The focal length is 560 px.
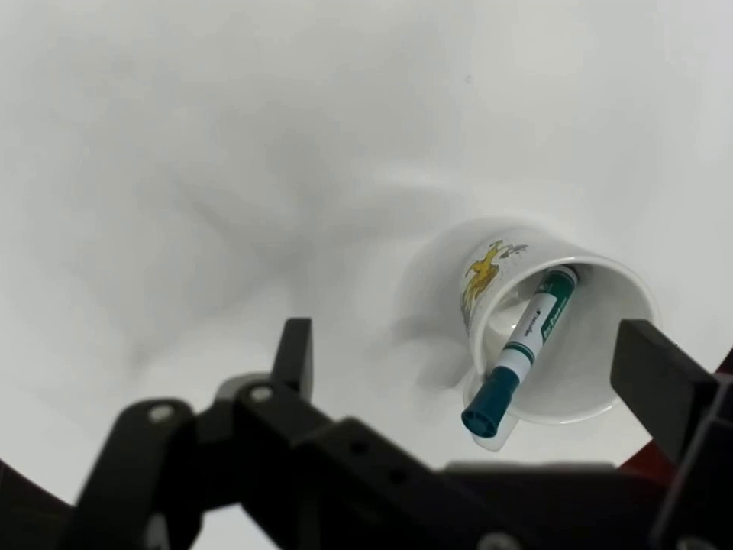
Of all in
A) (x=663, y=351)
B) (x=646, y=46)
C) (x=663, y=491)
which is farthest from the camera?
(x=646, y=46)

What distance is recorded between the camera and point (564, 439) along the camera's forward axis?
1.349ft

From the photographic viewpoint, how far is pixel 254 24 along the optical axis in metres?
0.308

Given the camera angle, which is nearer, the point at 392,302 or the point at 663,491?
the point at 663,491

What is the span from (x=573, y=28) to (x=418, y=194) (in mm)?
125

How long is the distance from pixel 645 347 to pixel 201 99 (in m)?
0.268

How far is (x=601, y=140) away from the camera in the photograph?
34.0cm

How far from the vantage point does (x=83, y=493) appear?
87 mm

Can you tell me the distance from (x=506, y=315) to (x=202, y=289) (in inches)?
7.67

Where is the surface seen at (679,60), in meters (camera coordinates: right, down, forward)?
(0.181, -0.124, 0.329)

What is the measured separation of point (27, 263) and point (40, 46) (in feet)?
0.420

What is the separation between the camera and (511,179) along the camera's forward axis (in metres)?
0.344

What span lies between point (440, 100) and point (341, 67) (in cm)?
6.0

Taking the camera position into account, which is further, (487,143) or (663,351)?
(487,143)

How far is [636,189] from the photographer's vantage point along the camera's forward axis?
352 mm

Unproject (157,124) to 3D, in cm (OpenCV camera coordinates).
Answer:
(-12.1, -8.7, 32.2)

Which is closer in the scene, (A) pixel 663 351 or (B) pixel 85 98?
(A) pixel 663 351

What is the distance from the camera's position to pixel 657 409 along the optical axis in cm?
13.8

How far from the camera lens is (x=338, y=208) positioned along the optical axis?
34.3 cm

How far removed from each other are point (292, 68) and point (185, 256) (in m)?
0.131

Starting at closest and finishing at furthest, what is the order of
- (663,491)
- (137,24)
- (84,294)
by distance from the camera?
(663,491) → (137,24) → (84,294)

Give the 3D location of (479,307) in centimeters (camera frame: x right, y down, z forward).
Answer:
(5.7, 1.6, 28.4)

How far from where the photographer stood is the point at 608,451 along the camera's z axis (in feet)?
1.369
